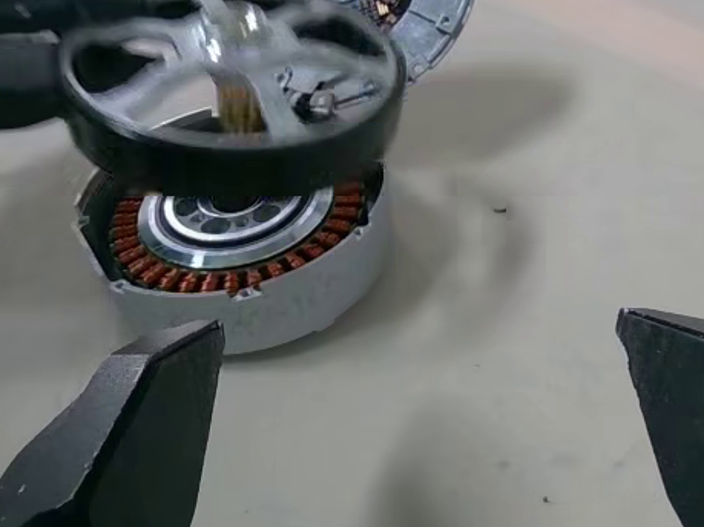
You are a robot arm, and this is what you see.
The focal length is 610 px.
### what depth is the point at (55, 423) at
Roughly 6.6 cm

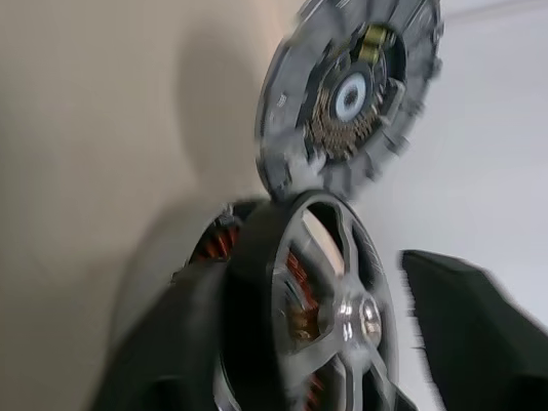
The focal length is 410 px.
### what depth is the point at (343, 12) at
Roughly 12.8 cm

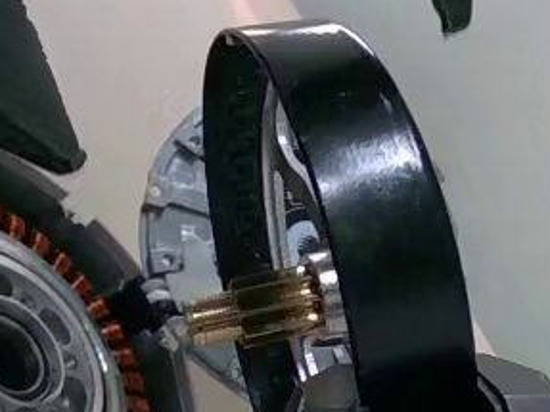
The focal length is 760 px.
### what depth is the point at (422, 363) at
Roughly 8.1 cm

